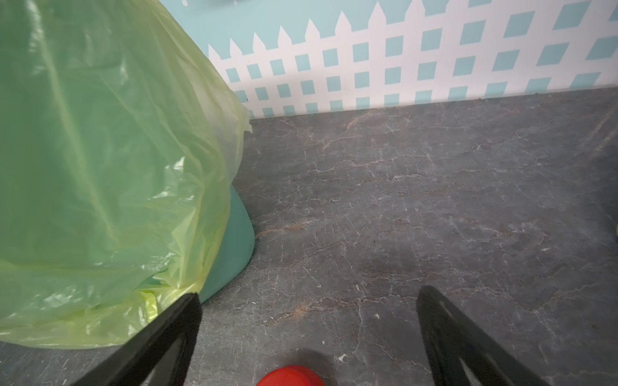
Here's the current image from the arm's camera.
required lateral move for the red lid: left
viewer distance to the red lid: 0.172 m
